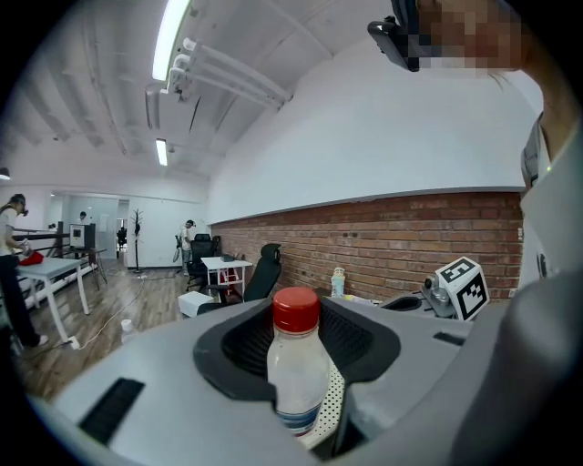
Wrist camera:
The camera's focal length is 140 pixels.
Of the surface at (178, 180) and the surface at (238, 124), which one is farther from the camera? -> surface at (178, 180)
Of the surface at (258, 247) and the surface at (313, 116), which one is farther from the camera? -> surface at (258, 247)
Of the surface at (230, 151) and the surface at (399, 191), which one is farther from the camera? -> surface at (230, 151)
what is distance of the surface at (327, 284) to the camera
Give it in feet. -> 3.5
